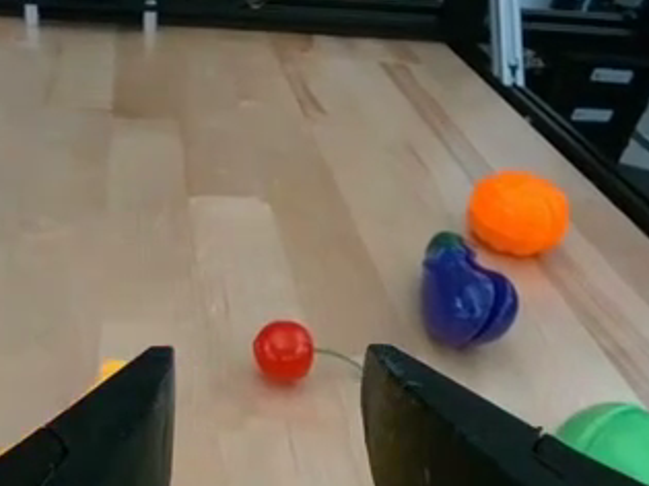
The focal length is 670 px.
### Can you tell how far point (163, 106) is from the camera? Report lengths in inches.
roughly 18.8 inches

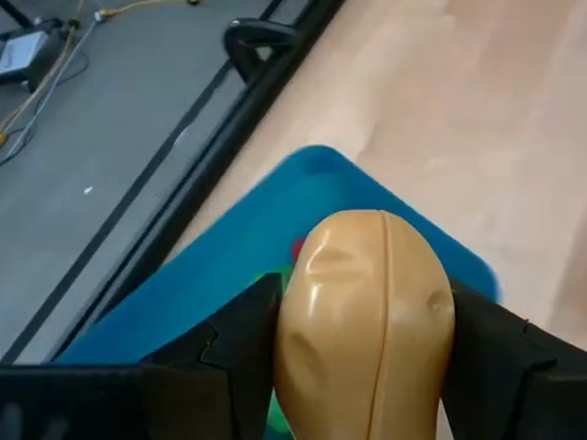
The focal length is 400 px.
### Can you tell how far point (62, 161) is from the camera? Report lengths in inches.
roughly 82.4 inches

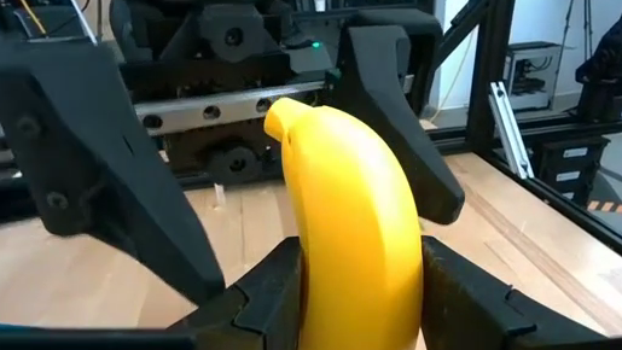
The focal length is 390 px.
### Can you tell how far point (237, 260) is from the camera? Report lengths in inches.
roughly 16.4 inches

